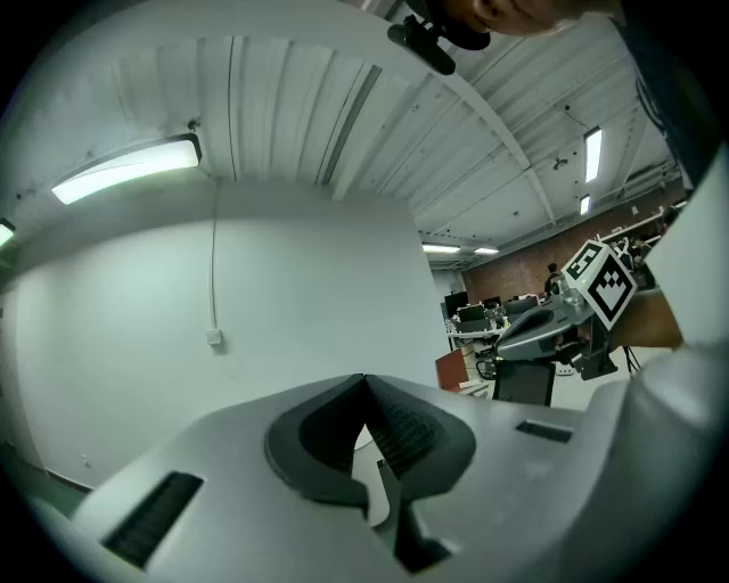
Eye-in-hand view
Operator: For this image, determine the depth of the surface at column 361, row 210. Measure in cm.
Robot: 158.4 cm
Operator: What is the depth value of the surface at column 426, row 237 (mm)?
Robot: 3140 mm
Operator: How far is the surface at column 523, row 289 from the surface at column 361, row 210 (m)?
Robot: 5.663 m
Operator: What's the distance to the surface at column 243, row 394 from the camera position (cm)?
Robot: 82.1 cm
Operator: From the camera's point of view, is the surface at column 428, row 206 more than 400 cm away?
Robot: no
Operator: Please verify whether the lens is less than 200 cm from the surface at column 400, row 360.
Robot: yes
